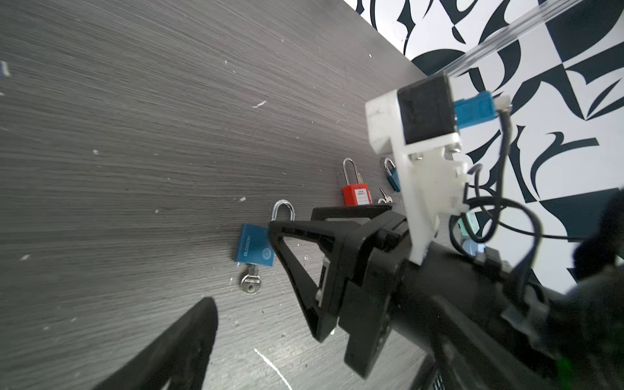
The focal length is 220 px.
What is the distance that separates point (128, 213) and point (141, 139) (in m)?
0.060

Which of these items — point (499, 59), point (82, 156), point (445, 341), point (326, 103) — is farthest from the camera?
point (499, 59)

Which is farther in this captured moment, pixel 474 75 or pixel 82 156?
pixel 474 75

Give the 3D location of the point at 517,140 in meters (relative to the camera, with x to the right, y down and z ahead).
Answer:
(0.587, -0.126, 0.649)

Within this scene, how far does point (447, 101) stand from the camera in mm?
109

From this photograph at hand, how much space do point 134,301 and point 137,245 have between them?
0.037 m

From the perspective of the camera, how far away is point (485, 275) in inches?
4.42

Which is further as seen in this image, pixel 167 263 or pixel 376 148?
pixel 167 263

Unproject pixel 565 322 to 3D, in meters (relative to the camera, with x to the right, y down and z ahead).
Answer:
(0.091, 0.048, 0.081)

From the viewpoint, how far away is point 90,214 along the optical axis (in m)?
0.156

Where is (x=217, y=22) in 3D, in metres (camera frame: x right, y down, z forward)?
(-0.125, -0.186, 0.265)

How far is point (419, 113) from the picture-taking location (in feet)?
0.382

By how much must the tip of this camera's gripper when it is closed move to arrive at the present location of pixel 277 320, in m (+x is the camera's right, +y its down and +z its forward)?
(-0.042, 0.077, 0.127)

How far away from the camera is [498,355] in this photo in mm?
62

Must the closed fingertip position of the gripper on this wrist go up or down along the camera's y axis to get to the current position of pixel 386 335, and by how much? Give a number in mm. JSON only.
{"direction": "down", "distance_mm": 30}

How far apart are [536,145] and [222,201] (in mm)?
824

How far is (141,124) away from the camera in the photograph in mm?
189

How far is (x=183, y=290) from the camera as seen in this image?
17.9 centimetres

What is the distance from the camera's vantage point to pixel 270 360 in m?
0.207

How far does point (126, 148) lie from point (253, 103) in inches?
5.36

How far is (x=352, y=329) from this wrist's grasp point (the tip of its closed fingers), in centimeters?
3.0

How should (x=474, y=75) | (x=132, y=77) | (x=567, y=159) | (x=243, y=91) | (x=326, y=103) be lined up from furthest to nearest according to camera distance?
(x=474, y=75), (x=567, y=159), (x=326, y=103), (x=243, y=91), (x=132, y=77)

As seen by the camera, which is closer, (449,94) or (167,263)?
(449,94)

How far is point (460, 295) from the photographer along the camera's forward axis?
0.108 metres

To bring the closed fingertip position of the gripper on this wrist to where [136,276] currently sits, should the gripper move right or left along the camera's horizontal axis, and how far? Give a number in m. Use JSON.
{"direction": "left", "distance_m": 0.137}

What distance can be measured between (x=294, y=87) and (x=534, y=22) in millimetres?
791

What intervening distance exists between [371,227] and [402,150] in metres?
0.044
